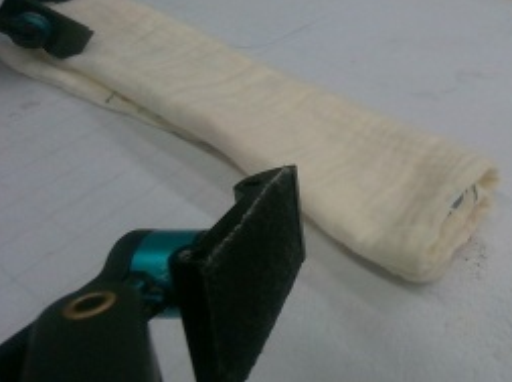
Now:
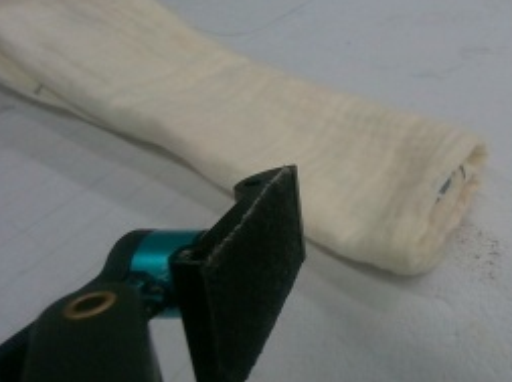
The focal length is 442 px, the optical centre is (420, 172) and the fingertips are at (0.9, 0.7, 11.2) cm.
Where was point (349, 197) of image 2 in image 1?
[369, 202]
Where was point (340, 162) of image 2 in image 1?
[364, 171]
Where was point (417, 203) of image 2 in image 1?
[431, 214]
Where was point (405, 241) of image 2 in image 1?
[417, 247]
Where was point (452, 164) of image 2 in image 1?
[465, 183]
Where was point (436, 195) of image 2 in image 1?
[448, 208]
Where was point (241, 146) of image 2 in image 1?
[276, 146]
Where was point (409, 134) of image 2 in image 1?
[429, 153]
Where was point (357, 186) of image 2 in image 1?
[377, 194]
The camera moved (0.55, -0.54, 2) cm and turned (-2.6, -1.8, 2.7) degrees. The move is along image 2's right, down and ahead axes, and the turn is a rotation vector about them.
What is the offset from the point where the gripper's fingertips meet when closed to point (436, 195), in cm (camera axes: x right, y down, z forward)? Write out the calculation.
Match in image 1: (448, 208)
Lens distortion: too large to triangulate
Depth by eye ≈ 17.3 cm
Right of the camera = (x - centre x) · depth / focal length = (436 - 420) · 17.3 / 442 = 0.6 cm
Down from the camera = (y - centre y) · depth / focal length = (195 - 172) · 17.3 / 442 = 0.9 cm
Offset = (right, down, depth) - fingertips = (0.6, 0.9, 17.3) - (0.9, 0.7, 11.2) = (-0.3, 0.2, 6.1) cm
Between the fingers? no
